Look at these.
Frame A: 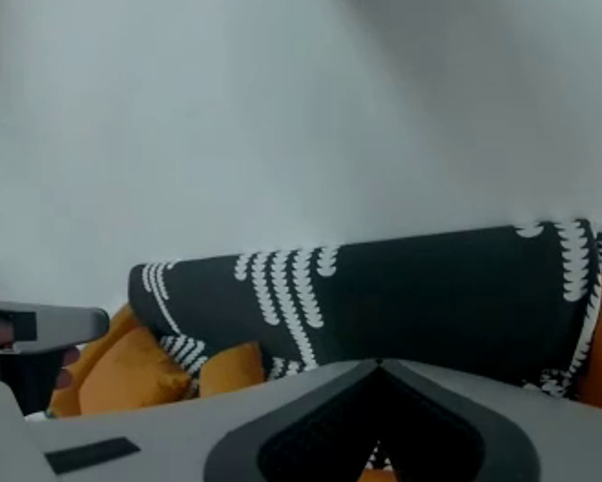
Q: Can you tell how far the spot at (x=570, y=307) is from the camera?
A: The camera is separated from the spot at (x=570, y=307) by 27.5 cm.
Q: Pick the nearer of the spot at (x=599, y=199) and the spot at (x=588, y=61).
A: In the comparison between the spot at (x=599, y=199) and the spot at (x=588, y=61), the closer to the camera is the spot at (x=588, y=61).
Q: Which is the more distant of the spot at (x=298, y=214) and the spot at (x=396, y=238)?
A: Measured from the camera, the farther of the spot at (x=298, y=214) and the spot at (x=396, y=238) is the spot at (x=298, y=214).
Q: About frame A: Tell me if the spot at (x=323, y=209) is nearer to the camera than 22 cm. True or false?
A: False
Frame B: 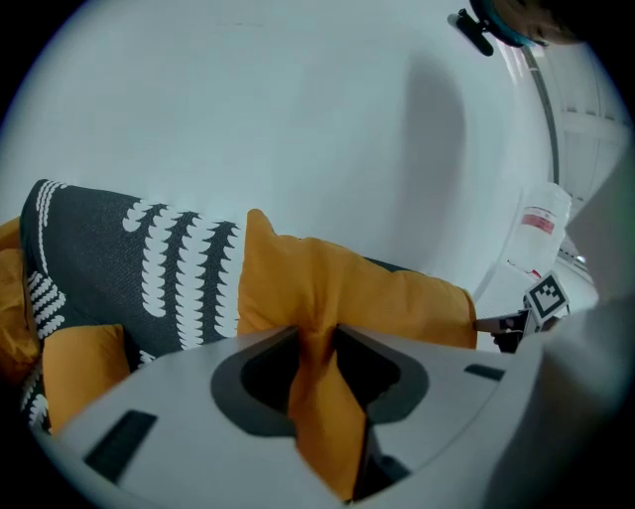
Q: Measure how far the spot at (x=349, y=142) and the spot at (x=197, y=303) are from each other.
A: The spot at (x=349, y=142) and the spot at (x=197, y=303) are 32.7 cm apart.
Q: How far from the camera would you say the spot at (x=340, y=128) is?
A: Seen from the camera, the spot at (x=340, y=128) lies at a depth of 18.3 cm.
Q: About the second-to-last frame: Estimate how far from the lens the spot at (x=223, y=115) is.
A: The depth of the spot at (x=223, y=115) is 51.3 cm.
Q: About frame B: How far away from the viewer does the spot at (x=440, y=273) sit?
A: The depth of the spot at (x=440, y=273) is 36.4 cm.
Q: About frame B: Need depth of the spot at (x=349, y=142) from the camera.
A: In camera coordinates, the spot at (x=349, y=142) has a depth of 19.5 cm.
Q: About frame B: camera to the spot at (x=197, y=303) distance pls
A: Seen from the camera, the spot at (x=197, y=303) lies at a depth of 17.1 cm.
